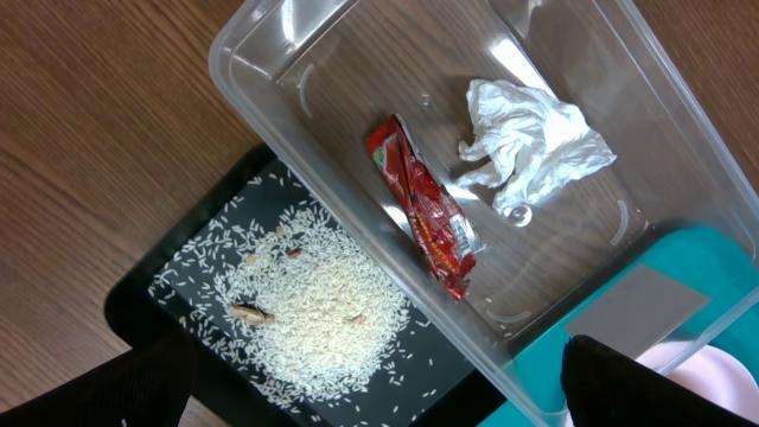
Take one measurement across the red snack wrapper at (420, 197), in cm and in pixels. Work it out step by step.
Physical size ~ 12.9 cm
Opposite edges: (378, 127), (466, 273)
Apparent size = sqrt((466 - 378)**2 + (273 - 127)**2) = 170 px
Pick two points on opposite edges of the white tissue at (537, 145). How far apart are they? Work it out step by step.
Physical size ~ 7.8 cm
Opposite edges: (529, 204), (546, 92)
Apparent size = sqrt((546 - 529)**2 + (204 - 92)**2) = 113 px
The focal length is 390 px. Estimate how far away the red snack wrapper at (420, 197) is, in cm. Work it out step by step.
Distance from the camera = focal length * physical size / apparent size = 390 * 12.9 / 170 = 29.6 cm
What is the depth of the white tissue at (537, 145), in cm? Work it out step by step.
Distance from the camera = focal length * physical size / apparent size = 390 * 7.8 / 113 = 26.9 cm
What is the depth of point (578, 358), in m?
0.089
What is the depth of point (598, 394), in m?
0.081
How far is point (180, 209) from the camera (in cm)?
29.6
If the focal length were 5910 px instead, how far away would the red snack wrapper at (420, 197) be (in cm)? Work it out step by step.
Distance from the camera = focal length * physical size / apparent size = 5910 * 12.9 / 170 = 448.5 cm
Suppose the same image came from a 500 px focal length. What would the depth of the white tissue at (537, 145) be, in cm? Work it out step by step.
Distance from the camera = focal length * physical size / apparent size = 500 * 7.8 / 113 = 34.5 cm
